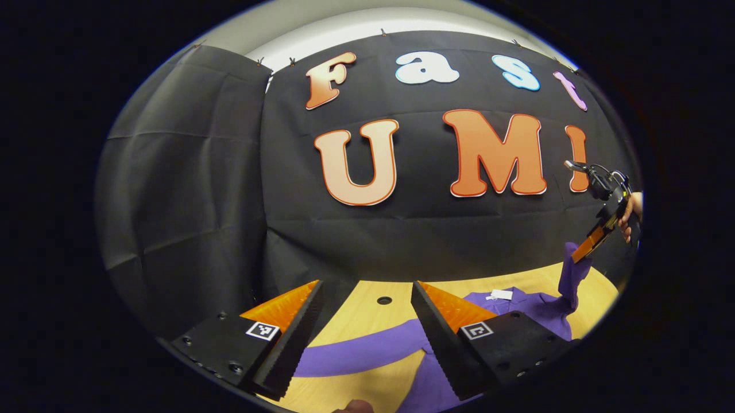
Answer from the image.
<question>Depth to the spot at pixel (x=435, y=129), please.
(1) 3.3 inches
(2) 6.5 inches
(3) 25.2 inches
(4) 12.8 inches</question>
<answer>(2) 6.5 inches</answer>
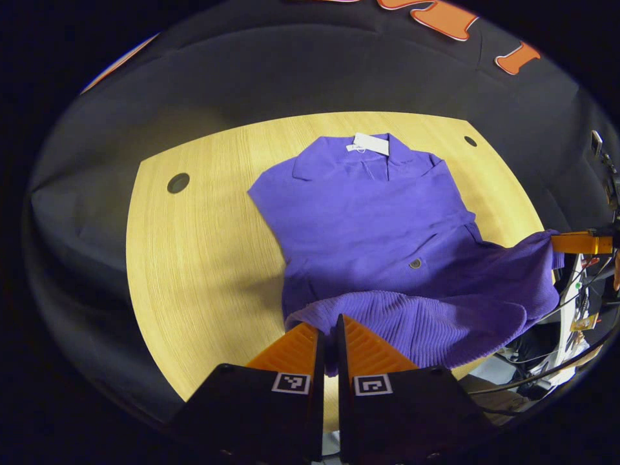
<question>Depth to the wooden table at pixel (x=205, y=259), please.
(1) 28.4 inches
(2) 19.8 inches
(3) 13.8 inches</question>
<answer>(3) 13.8 inches</answer>
